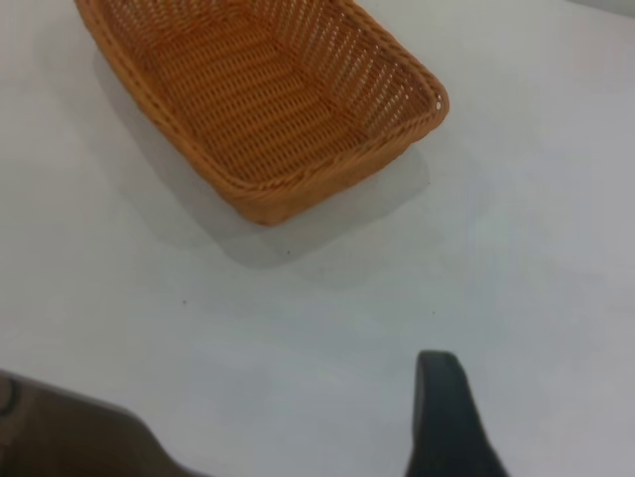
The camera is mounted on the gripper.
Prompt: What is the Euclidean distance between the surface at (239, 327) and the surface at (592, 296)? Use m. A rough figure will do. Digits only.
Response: 0.28

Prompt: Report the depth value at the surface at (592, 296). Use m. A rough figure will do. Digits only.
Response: 0.49

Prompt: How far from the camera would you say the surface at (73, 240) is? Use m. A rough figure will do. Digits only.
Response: 0.48

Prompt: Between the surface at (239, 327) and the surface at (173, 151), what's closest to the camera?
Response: surface at (239, 327)

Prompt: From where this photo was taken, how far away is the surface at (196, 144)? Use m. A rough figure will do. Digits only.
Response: 0.42

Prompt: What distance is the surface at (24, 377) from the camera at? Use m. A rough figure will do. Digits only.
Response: 0.42

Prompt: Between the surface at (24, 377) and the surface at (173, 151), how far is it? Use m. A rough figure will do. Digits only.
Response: 0.22

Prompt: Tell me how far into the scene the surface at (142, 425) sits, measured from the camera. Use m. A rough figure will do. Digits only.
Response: 0.41

